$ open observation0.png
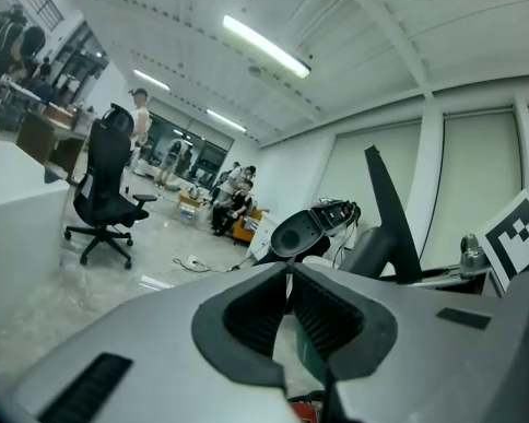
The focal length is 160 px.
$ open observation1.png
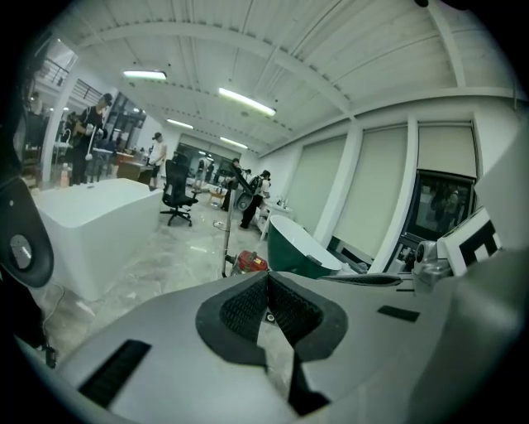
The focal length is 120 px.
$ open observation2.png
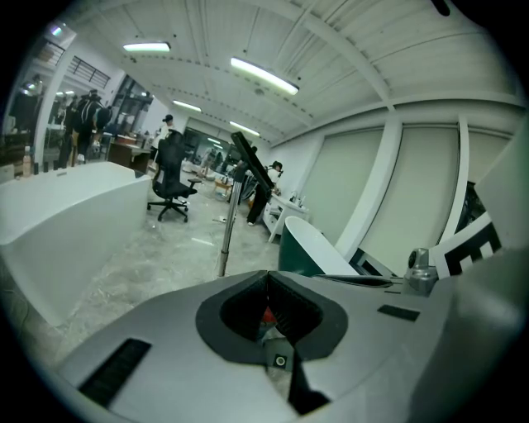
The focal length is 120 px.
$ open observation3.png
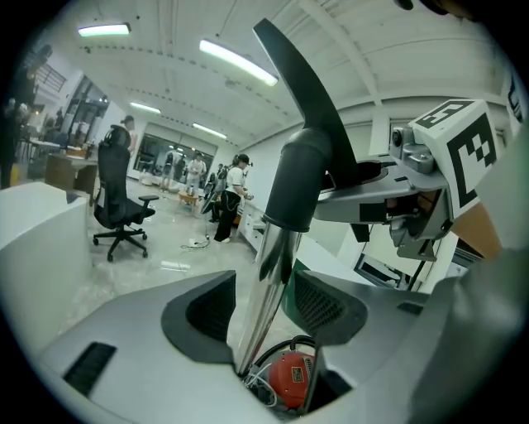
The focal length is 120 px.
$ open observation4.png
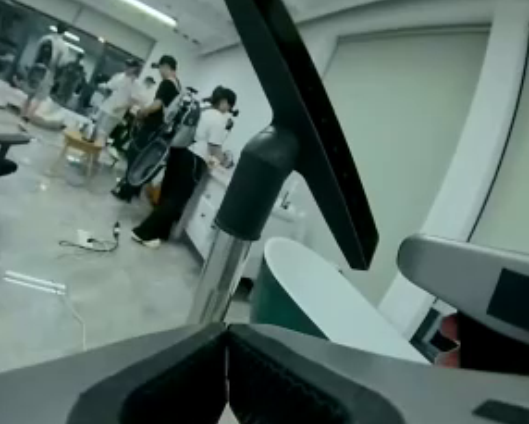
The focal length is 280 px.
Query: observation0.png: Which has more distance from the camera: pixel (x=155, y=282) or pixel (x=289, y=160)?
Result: Pixel (x=289, y=160), I'd say.
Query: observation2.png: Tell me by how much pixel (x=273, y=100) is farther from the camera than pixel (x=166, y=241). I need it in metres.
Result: It's 1.15 metres deeper.
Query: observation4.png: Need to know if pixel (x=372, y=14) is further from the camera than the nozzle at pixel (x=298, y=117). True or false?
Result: true
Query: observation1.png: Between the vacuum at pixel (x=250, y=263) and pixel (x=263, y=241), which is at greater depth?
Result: Pixel (x=263, y=241) is deeper.
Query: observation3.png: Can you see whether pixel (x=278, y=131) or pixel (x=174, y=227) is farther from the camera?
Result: Pixel (x=278, y=131), it's more distant.
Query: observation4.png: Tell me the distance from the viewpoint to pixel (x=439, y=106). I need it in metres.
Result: About 1.74 metres.
